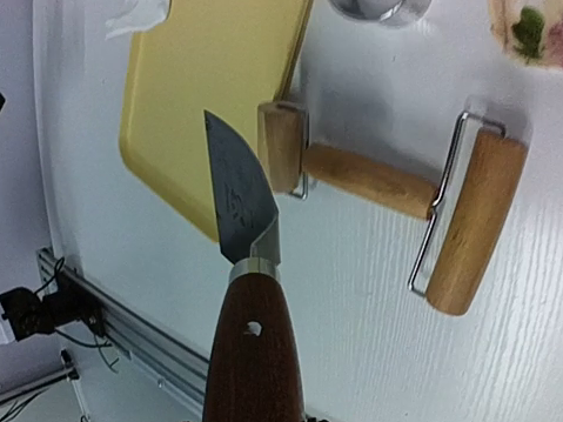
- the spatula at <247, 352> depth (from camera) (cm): 10
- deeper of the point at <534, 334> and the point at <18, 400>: point at <18, 400>
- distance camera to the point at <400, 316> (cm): 27
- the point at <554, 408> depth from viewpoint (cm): 20
